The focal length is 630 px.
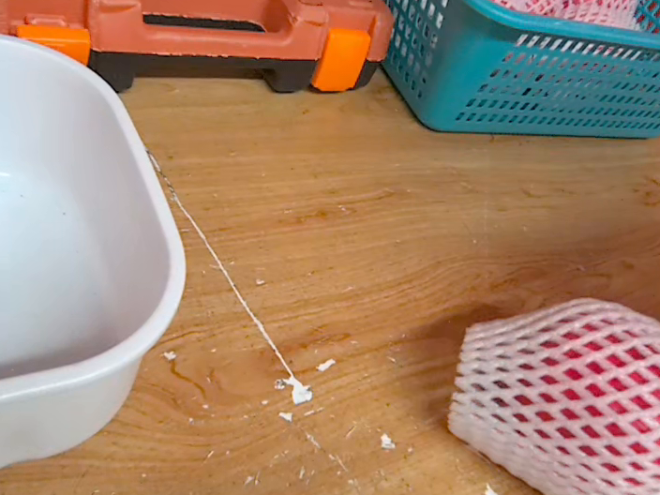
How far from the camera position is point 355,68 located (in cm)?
43.9

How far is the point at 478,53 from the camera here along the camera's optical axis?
0.41 meters

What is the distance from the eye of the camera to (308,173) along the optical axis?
15.13 inches

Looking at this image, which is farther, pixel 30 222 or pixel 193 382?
pixel 30 222

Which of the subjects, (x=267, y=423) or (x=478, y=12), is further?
(x=478, y=12)

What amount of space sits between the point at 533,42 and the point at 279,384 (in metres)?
0.27

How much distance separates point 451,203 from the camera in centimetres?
41.4

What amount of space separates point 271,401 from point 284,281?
0.07 m

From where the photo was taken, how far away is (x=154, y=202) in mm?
228

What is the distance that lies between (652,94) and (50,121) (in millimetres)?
449

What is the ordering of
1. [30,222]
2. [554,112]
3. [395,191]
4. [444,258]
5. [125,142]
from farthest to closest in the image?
[554,112]
[395,191]
[444,258]
[30,222]
[125,142]

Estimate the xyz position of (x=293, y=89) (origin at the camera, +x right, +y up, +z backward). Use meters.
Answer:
(-0.024, 0.098, -0.430)

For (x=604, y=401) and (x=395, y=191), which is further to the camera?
(x=395, y=191)

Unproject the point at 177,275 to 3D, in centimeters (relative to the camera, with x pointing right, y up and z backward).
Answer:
(-5.0, -0.9, -20.8)

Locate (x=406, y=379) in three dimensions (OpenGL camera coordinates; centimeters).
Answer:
(3.7, -6.0, -30.0)

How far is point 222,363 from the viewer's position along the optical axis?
271mm

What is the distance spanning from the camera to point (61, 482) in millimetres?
214

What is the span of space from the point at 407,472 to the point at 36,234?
0.621 feet

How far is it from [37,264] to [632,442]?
0.816 ft

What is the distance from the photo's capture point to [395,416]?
283 mm

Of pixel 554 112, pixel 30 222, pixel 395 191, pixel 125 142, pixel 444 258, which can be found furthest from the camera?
pixel 554 112

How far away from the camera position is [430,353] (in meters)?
0.32

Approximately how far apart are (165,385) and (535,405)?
0.492 feet
